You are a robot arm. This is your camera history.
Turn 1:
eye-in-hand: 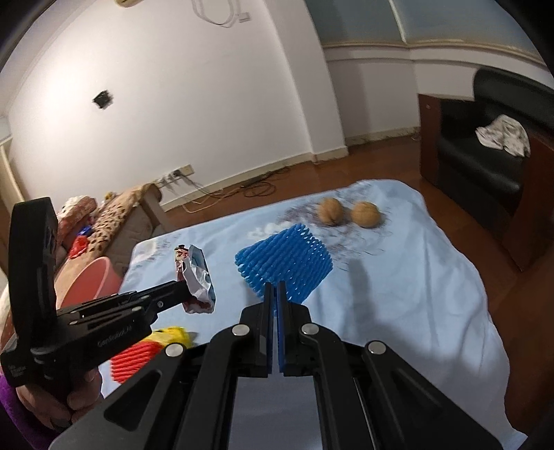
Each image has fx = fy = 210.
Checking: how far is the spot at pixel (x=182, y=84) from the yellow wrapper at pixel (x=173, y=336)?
Roughly 1723 mm.
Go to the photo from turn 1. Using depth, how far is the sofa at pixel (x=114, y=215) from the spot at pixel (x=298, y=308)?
Somewhere around 909 mm.
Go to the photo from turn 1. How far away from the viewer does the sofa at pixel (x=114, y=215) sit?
Its depth is about 695 mm.
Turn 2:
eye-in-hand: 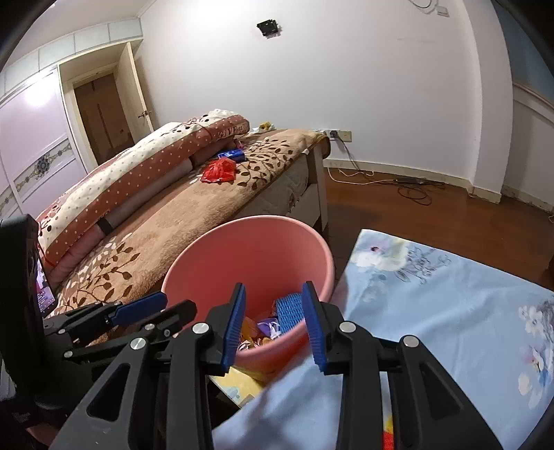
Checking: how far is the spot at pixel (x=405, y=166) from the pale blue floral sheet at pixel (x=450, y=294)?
The distance is about 1508 mm.
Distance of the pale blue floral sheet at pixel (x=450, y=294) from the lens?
Around 189 mm.
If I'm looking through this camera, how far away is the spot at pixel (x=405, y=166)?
That's 1340 mm.
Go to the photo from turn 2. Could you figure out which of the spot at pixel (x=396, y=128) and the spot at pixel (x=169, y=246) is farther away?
The spot at pixel (x=396, y=128) is farther.
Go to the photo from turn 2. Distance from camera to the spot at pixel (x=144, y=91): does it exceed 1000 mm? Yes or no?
yes
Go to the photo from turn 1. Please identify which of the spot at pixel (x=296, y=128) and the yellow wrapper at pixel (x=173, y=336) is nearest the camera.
The yellow wrapper at pixel (x=173, y=336) is closer to the camera.
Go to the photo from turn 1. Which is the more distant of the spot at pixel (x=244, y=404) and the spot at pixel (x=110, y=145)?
Looks like the spot at pixel (x=110, y=145).
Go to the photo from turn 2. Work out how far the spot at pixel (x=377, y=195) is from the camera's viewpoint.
Its depth is about 1259 mm.
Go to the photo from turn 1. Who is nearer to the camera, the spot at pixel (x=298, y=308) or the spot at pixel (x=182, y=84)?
The spot at pixel (x=298, y=308) is in front.
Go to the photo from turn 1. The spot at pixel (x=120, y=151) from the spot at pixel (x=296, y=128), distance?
Just about 1563 mm.
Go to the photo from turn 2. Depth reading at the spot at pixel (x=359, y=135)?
The depth is 1396 mm.
